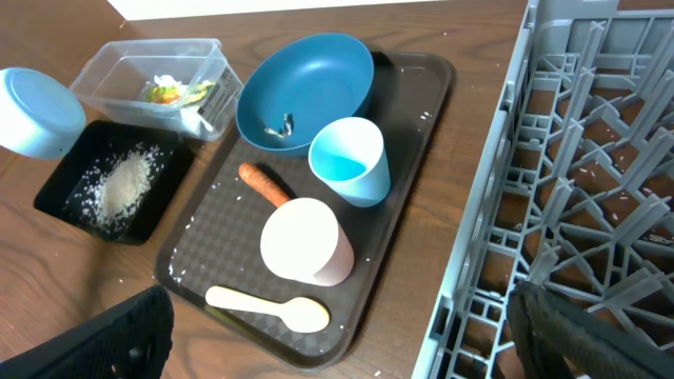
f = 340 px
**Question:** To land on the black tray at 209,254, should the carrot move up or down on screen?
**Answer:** down

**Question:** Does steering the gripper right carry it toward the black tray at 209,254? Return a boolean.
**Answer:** False

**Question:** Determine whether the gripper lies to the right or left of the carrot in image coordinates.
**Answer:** right

